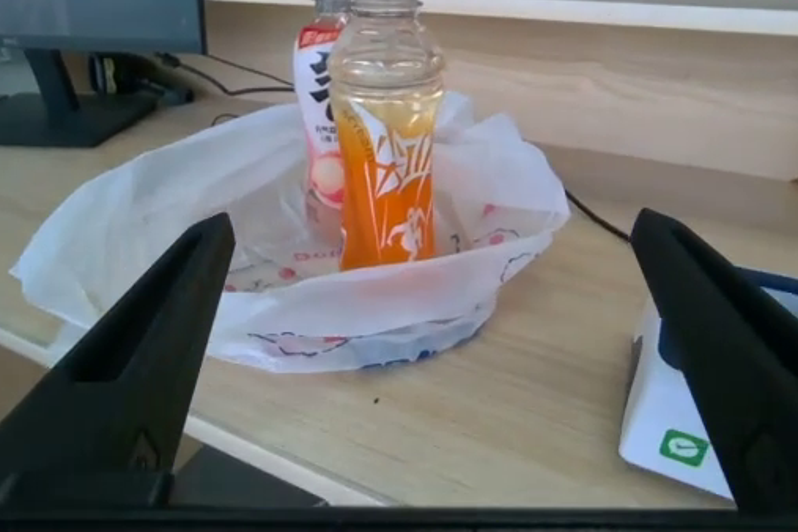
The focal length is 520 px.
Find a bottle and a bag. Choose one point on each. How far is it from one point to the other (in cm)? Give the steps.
Bottle: at (386, 54), depth ≈ 27.7 cm
Bag: at (312, 318), depth ≈ 30.3 cm
Offset across the image ≈ 15.2 cm
Depth offset = 30.3 - 27.7 = 2.6 cm
Straight-line distance = √(offset across the image² + depth offset²) = √(15.2² + 2.6²) = 15.4 cm
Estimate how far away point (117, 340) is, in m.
0.082
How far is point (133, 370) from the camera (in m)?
0.076
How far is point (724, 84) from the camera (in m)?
0.540
